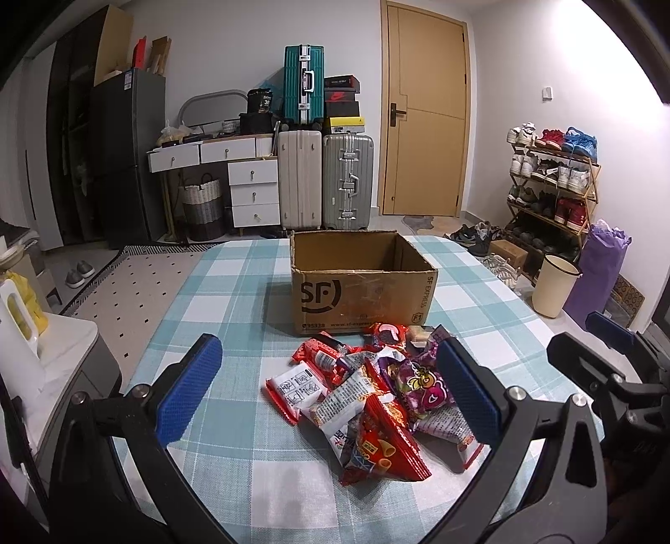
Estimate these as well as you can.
| shallower of the table seen at <235, 293> and the open cardboard box seen at <360, 285> | The open cardboard box |
| camera-to-point at <226, 219> distance | 2.34 metres |
| estimated depth of the point at <386, 193> | 2.91 metres |
| spatial distance the open cardboard box seen at <360, 285> to the point at <386, 193> | 2.71 metres |
